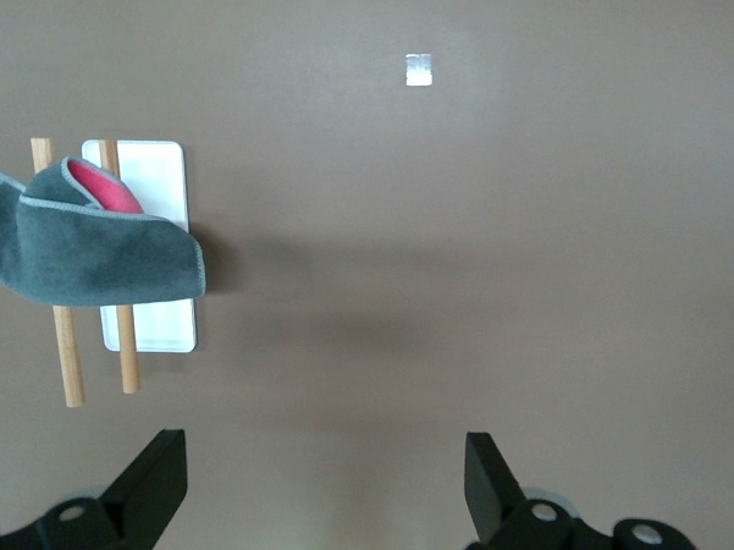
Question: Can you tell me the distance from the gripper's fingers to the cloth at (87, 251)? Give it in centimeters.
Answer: 32.7 cm from the fingertips.

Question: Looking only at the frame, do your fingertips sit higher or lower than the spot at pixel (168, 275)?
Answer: In the frame, the fingertips appear lower than the spot at pixel (168, 275).

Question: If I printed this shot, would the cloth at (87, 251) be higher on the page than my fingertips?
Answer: Yes.

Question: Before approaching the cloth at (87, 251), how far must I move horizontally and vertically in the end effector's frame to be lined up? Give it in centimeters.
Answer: Shift 21.8 cm left and 5.1 cm up.

